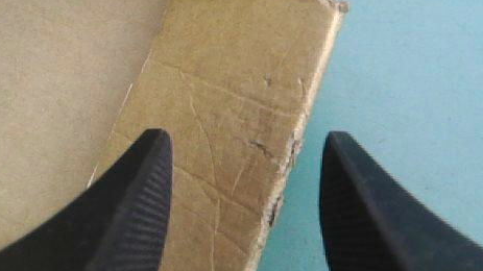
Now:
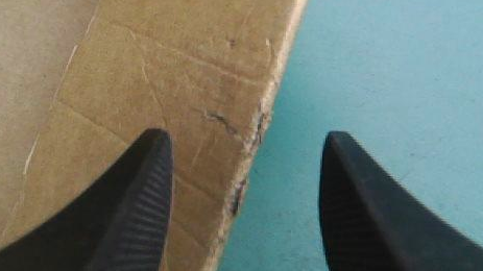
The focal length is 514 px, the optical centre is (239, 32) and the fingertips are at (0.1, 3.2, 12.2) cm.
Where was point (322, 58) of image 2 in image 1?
[346, 98]
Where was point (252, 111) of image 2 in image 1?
[286, 138]
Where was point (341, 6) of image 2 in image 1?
[363, 51]
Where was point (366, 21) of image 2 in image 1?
[385, 64]
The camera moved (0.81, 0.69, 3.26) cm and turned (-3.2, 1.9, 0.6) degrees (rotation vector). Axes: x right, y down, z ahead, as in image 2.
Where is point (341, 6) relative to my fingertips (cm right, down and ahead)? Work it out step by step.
Match in image 1: (363, 51)
Lens distortion: small
Without the rotation = (363, 51) rotated by (3.2, -1.9, -0.6) degrees = (345, 21)
Parallax in y = 21 - 6 = 15 px
Pixels from centre = 21 - 32 = -11 px
Depth = (focal length * move down - pixels from centre * move ahead) / parallax = (514 * 0.69 - (-11) * 3.26) / 15 = (354.66 - (-35.86)) / 15 = 390.52 / 15 = 26.0 cm
Right of the camera = (x - centre x) * depth / focal length = (341 - 239) * 26.0 / 514 = 5.2 cm
Down from the camera = (y - centre y) * depth / focal length = (6 - 32) * 26.0 / 514 = -1.3 cm
Offset = (right, down, depth) - fingertips = (5.2, -1.3, 26.0) - (0.1, 3.2, 12.2) = (5.1, -4.5, 13.8) cm
Between the fingers? no
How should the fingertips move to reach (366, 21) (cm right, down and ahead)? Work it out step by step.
Match in image 1: (385, 64)
Lens distortion: small
Without the rotation = (385, 64) rotated by (3.2, -1.9, -0.6) degrees = (367, 34)
Parallax in y = 34 - 21 = 13 px
Pixels from centre = 34 - 32 = 2 px
Depth = (focal length * move down - pixels from centre * move ahead) / parallax = (514 * 0.69 - 2 * 3.26) / 13 = (354.66 - 6.52) / 13 = 348.14 / 13 = 26.8 cm
Right of the camera = (x - centre x) * depth / focal length = (366 - 239) * 26.8 / 514 = 6.6 cm
Down from the camera = (y - centre y) * depth / focal length = (21 - 32) * 26.8 / 514 = -0.6 cm
Offset = (right, down, depth) - fingertips = (6.6, -0.6, 26.8) - (0.1, 3.2, 12.2) = (6.5, -3.8, 14.6) cm
Between the fingers? no
